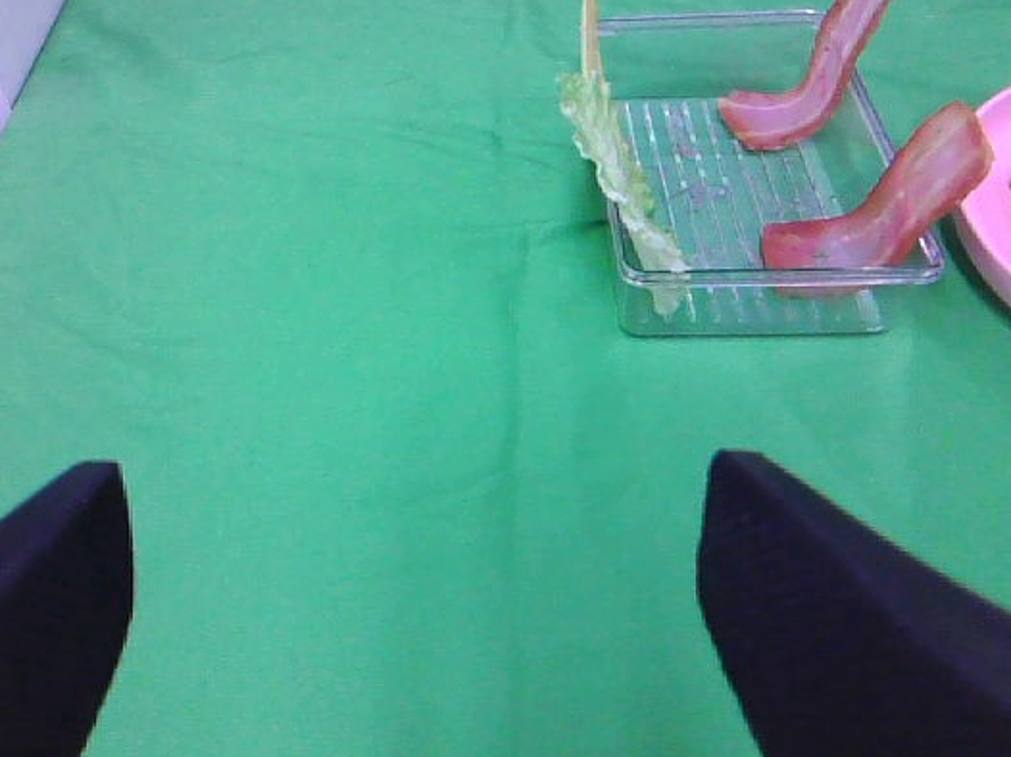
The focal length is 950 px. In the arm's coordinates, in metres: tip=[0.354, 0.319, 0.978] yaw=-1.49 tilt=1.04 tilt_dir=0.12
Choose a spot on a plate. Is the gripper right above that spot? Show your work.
Plate: at (994, 229)
Going straight down, the gripper lands: below the image
Gap right in the image ≈ 0.269 m
Gap up in the image ≈ 0.252 m
Image right, in the arm's axes = (cos(yaw), sin(yaw)) = (cos(-1.49), sin(-1.49)) = (0.081, -0.997)
Image up, in the arm's axes = (-sin(yaw), cos(yaw)) = (0.997, 0.081)
Move = gap right · image right + gap up · image up = 0.269 · (0.081, -0.997) + 0.252 · (0.997, 0.081) = (0.273, -0.248) m
New position = tip + move = (0.354, 0.319) + (0.273, -0.248) = (0.627, 0.071) m
Distance to move = √(0.273² + (-0.248)²) = 0.369 m
Lined up (within 0.02 m)? 0.369 ≥ 0.02, so no
